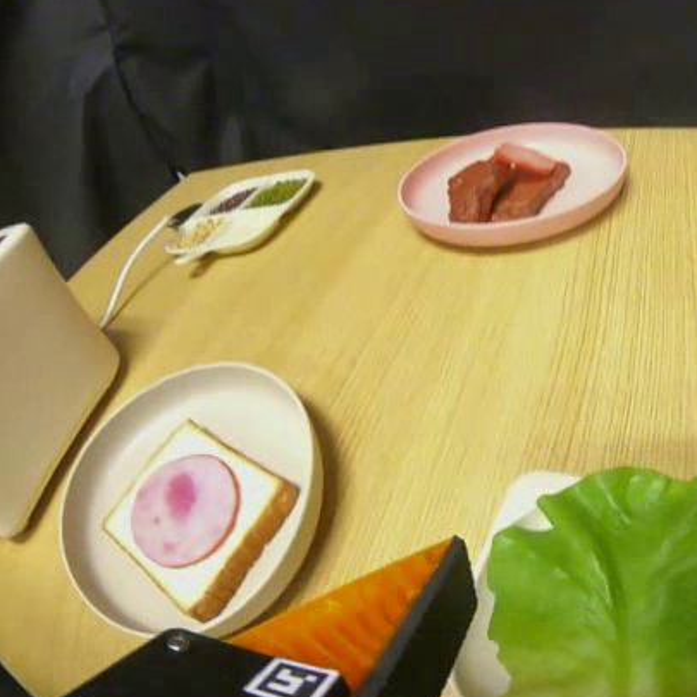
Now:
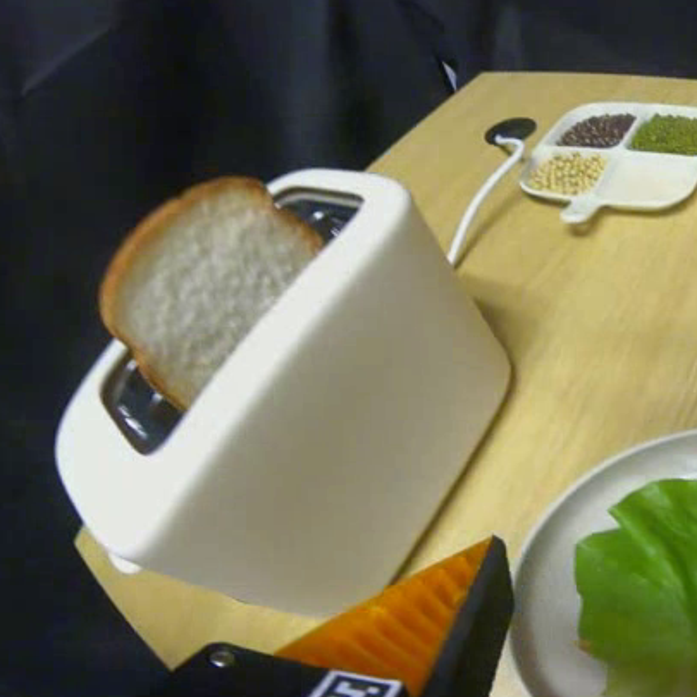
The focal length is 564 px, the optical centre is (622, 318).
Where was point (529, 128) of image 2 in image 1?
[197, 209]
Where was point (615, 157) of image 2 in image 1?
[232, 216]
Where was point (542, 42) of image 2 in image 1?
[259, 146]
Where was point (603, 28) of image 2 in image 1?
[282, 120]
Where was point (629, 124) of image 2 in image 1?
[253, 192]
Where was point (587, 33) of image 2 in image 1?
[272, 126]
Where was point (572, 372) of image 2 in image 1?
[158, 364]
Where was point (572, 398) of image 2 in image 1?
[153, 380]
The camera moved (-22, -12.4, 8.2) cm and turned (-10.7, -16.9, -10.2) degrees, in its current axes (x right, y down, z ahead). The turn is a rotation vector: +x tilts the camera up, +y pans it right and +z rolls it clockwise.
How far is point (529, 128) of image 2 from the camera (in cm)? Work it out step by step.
Same point in image 1: (197, 209)
Lens distortion: too large to triangulate
Depth ≈ 55.8 cm
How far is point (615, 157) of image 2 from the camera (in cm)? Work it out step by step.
Same point in image 1: (232, 216)
Lens distortion: too large to triangulate
Depth ≈ 46.4 cm
